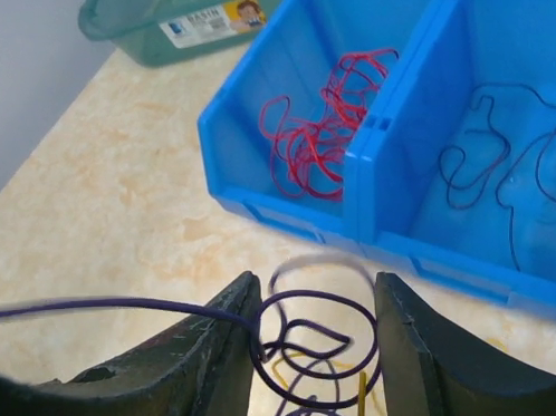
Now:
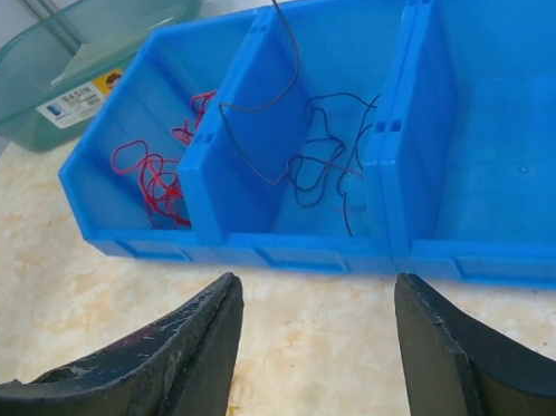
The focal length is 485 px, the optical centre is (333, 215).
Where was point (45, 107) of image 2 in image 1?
[167, 24]
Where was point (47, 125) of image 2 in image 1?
[162, 40]
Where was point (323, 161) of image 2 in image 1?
[486, 160]
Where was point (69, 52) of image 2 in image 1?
out of view
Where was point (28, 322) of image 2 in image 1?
[132, 258]
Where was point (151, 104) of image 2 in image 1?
[295, 51]
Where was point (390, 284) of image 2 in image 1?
[548, 327]
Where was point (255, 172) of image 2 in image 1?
[414, 163]
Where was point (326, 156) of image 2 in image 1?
[490, 156]
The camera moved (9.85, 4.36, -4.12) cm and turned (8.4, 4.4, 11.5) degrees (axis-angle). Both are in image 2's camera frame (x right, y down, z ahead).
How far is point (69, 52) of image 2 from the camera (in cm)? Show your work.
In image 1: out of view, so can't triangulate
Depth by eye ~ 84.8 cm
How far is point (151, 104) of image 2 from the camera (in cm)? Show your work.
In image 1: (295, 51)
Lens distortion: small
Without the rotation = (295, 51) rotated by (-8.4, -4.4, -11.5) degrees = (235, 139)
Parallax in x = 235 - 151 = 84 px
Pixels from centre = 235 - 333 = -98 px
Depth = (focal length * move right - pixels from centre * move ahead) / parallax = (485 * 9.85 - (-98) * (-4.12)) / 84 = (4777.25 - 403.76) / 84 = 4373.49 / 84 = 52.1 cm
